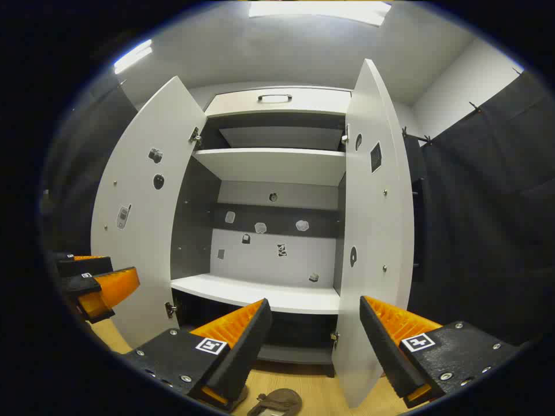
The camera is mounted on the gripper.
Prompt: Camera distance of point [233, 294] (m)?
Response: 0.435 m

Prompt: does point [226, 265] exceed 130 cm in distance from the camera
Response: nope

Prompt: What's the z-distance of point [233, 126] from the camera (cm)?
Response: 58.0 cm

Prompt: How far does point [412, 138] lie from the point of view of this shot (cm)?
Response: 88.6 cm

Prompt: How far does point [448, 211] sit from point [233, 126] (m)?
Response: 1.053 m

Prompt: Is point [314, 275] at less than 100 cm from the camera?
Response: yep

